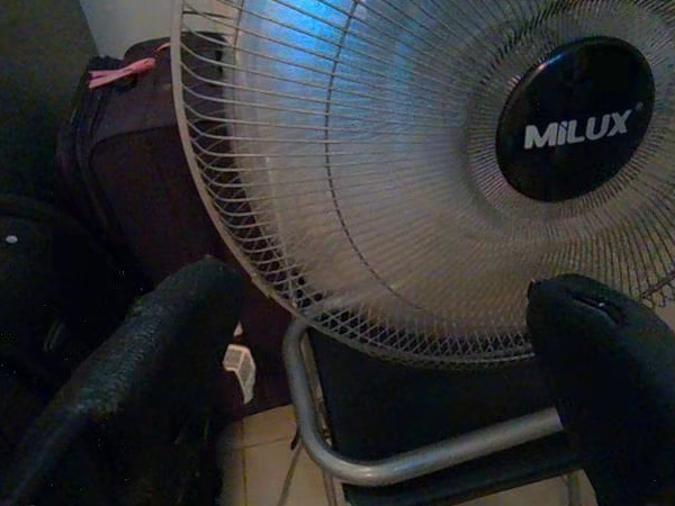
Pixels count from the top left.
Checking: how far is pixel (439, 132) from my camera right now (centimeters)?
Close to 24.9 centimeters.

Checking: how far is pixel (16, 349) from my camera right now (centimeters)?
Close to 34.8 centimeters.

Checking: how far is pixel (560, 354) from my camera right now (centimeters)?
Close to 8.7 centimeters.

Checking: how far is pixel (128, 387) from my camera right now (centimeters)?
Close to 6.2 centimeters.

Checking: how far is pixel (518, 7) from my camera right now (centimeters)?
Close to 21.4 centimeters.

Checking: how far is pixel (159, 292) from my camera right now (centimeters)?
Close to 8.0 centimeters.

